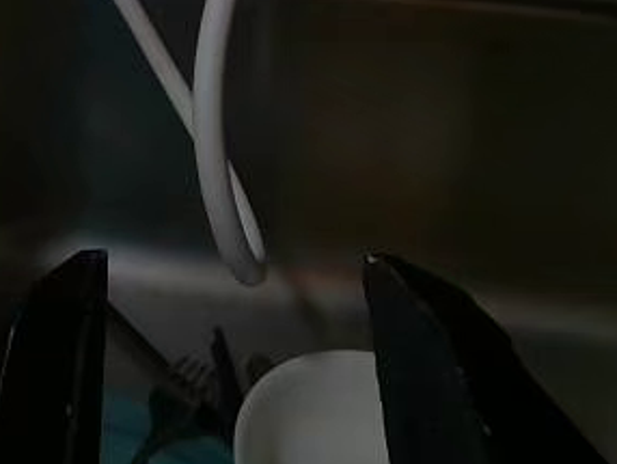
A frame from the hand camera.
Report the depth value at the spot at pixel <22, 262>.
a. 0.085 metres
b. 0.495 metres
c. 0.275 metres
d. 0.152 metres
b.
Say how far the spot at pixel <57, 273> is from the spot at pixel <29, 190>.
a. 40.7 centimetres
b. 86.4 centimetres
a.
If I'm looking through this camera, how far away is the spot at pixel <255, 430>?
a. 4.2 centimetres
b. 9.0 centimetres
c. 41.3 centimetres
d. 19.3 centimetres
c.
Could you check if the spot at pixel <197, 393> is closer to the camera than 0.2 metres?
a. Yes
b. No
b.
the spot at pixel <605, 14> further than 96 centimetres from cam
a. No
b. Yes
a.
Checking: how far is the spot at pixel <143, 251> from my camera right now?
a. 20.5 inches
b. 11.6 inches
a.
